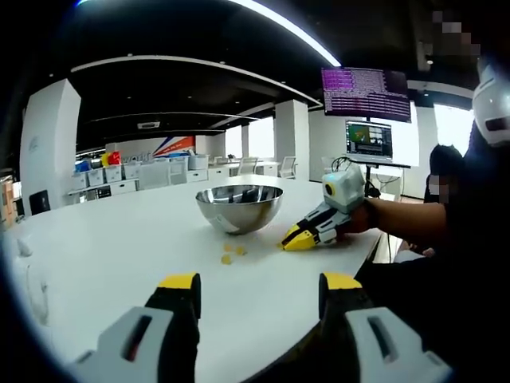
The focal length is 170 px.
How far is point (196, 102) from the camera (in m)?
4.13
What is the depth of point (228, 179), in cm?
124.8
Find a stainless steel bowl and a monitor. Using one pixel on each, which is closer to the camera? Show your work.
Stainless steel bowl: pixel (237, 209), depth ≈ 29.7 cm
Monitor: pixel (365, 137), depth ≈ 89.0 cm
Depths: 29.7 < 89.0
Closer to the camera: stainless steel bowl
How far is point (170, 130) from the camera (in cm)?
577.8
